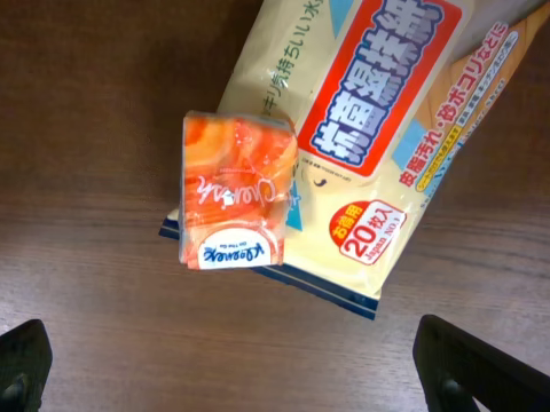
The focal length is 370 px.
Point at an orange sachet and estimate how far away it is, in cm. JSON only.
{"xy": [240, 149], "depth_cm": 17.0}
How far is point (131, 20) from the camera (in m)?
0.203
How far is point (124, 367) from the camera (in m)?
0.259
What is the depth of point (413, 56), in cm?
17.1
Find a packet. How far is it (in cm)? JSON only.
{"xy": [350, 68], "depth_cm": 17.7}
